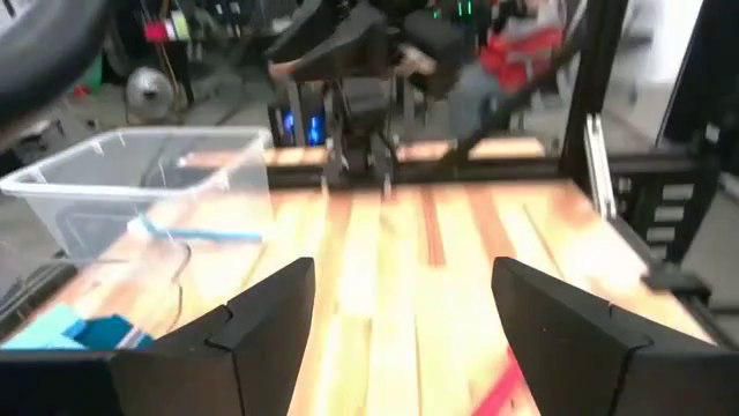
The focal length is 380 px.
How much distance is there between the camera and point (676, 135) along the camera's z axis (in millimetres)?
2338

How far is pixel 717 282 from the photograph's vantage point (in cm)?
149.0

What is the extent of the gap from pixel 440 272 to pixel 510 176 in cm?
26.5

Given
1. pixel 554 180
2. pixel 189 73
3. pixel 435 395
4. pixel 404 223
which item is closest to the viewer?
pixel 435 395

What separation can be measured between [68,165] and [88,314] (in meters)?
0.19

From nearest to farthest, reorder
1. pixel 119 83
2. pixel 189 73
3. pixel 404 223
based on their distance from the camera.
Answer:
pixel 404 223, pixel 189 73, pixel 119 83

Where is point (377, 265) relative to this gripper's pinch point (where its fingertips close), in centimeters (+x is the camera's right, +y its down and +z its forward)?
(-0.4, 4.8, 35.8)

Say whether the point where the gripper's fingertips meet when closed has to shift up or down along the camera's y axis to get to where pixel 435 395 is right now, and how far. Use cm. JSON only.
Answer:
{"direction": "down", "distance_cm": 13.6}

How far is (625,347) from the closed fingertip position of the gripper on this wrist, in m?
0.06

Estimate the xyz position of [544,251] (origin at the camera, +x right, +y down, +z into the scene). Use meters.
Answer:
(0.216, 0.050, 0.467)

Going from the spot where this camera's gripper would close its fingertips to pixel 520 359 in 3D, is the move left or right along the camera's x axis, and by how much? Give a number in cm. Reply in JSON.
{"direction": "right", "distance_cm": 2.6}

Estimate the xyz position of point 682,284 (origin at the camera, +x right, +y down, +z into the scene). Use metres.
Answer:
(0.326, 0.076, 0.387)

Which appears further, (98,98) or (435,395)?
(98,98)

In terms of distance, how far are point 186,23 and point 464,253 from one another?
426.9cm

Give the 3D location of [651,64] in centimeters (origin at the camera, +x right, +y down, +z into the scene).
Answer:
(231.1, -121.8, 305.3)

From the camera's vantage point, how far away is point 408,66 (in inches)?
11.38

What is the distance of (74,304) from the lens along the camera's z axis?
0.44 m

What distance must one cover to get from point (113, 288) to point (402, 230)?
0.38 meters

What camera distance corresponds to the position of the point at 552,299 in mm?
77

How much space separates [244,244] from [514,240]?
34.6cm

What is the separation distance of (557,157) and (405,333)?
445mm

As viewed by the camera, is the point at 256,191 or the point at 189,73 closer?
the point at 256,191

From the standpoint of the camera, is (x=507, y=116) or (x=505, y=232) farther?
(x=507, y=116)

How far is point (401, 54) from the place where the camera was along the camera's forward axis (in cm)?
28.4

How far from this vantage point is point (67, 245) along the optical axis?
433mm

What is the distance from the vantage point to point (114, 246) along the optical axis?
0.42m

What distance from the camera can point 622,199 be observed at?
621mm
